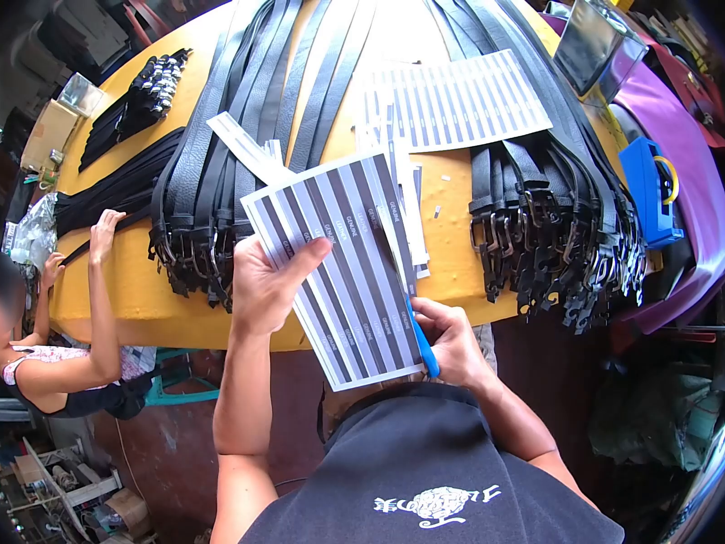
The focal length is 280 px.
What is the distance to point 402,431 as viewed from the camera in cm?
36.2

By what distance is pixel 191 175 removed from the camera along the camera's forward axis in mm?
392

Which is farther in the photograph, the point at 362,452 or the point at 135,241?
the point at 135,241

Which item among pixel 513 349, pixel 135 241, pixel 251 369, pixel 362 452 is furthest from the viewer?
pixel 513 349

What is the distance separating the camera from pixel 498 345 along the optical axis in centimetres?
114.1

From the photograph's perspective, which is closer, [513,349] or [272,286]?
[272,286]

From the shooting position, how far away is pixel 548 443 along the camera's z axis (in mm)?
275

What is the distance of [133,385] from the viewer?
605 mm

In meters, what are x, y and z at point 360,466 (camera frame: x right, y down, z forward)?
(-0.001, 0.245, 0.291)

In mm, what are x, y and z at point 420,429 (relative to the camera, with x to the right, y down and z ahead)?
(86, 230, 358)

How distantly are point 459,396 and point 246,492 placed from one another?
1.193 ft

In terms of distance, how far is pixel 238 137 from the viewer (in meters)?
0.422

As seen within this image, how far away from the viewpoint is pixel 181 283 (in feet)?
1.405

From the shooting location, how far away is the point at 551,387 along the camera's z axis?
1.144 m

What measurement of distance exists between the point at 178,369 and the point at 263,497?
1463 mm

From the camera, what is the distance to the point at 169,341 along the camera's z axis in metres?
0.490

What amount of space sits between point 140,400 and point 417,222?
1086 mm

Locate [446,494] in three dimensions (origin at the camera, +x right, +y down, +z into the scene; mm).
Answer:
(89, 229, 211)

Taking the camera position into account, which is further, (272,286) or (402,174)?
(402,174)

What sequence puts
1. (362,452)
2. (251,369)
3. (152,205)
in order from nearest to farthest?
(251,369) → (362,452) → (152,205)

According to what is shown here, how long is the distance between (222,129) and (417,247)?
39.7cm

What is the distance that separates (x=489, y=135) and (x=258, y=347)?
440 millimetres

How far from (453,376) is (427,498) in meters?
0.139
